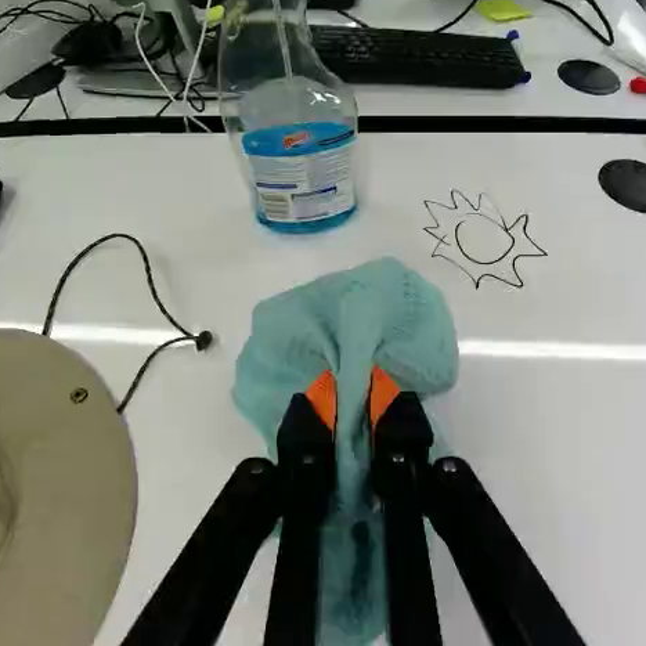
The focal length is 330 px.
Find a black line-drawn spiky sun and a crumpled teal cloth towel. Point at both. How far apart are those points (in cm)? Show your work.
Black line-drawn spiky sun: pixel (483, 238), depth: about 35.6 cm
Crumpled teal cloth towel: pixel (350, 314), depth: about 15.6 cm
Difference in the image plane: about 17.0 cm
Depth difference = 35.6 - 15.6 = 20.0 cm
Total distance = sqrt(difference in the image plane^2 + depth difference^2) = sqrt(17.0^2 + 20.0^2) = 26.2 cm
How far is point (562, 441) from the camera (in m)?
0.265
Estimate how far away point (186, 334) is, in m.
0.295
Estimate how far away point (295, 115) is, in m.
0.251
